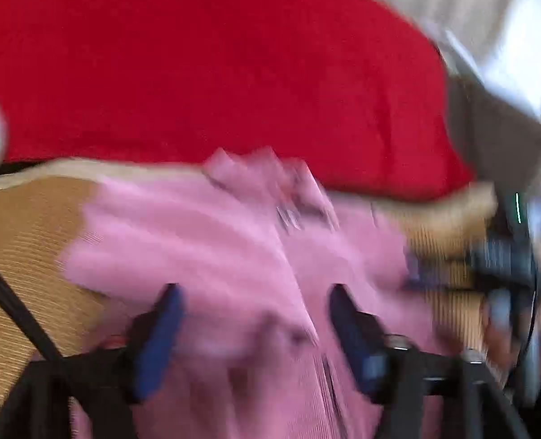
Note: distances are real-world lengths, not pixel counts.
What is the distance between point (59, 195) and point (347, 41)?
0.659 m

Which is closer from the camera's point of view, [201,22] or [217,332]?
[217,332]

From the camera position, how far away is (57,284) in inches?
8.64

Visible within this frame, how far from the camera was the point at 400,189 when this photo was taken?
621 millimetres

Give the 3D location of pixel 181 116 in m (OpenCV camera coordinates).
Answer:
(-0.162, -0.190, 0.464)

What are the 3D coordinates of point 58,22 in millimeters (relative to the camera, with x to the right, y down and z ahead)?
(-440, -421, 336)

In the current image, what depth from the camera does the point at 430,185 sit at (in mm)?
663

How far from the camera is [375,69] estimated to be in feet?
1.851

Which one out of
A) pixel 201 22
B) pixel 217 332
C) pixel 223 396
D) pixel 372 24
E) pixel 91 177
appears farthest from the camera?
pixel 372 24

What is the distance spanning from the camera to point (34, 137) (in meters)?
0.356

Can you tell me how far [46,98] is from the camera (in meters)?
0.359

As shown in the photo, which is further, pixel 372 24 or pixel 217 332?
pixel 372 24

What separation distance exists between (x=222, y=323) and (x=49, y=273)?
0.198 metres

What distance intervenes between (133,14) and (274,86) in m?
0.341

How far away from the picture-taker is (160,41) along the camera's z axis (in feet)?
1.400

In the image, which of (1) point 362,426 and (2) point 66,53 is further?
(2) point 66,53

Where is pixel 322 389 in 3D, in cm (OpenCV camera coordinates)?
(4.9, 15.1, 21.0)

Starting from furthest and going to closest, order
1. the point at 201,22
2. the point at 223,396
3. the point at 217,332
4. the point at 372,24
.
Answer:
the point at 372,24
the point at 201,22
the point at 217,332
the point at 223,396

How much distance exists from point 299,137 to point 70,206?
1.405ft

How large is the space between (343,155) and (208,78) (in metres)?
0.318

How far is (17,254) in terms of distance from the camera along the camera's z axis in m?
0.220

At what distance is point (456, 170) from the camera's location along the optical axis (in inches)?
26.15

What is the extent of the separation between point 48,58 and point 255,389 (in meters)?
0.656
